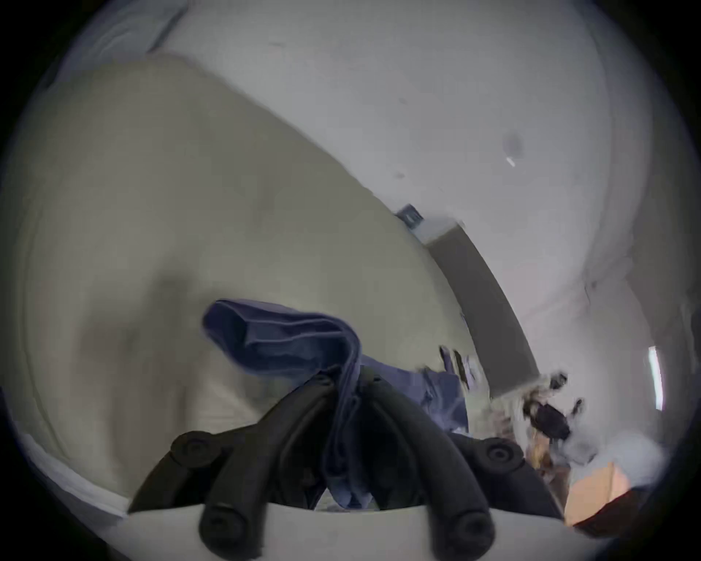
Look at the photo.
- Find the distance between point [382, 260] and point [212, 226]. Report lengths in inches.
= 18.9
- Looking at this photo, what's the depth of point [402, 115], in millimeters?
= 802
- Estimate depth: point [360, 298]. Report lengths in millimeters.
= 418
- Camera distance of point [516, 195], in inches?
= 48.3
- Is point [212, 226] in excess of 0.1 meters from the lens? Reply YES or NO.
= YES.
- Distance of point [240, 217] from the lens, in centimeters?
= 28.2
